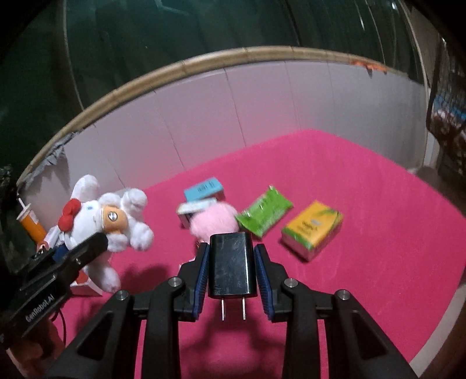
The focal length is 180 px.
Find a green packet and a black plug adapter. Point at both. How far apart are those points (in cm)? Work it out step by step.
Green packet: at (263, 211), depth ≈ 26.1 cm
Black plug adapter: at (231, 264), depth ≈ 10.3 cm
Gap in the image plane ≈ 5.4 cm
Depth gap = 26.1 - 10.3 = 15.8 cm
Total distance = √(gap in the image plane² + depth gap²) = √(5.4² + 15.8²) = 16.7 cm
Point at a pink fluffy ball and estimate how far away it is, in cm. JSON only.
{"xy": [212, 223], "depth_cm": 23.0}
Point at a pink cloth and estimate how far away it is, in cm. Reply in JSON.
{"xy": [364, 204], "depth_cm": 23.4}
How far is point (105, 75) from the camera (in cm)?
42.0
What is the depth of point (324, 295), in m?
0.068
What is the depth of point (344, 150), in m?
0.379
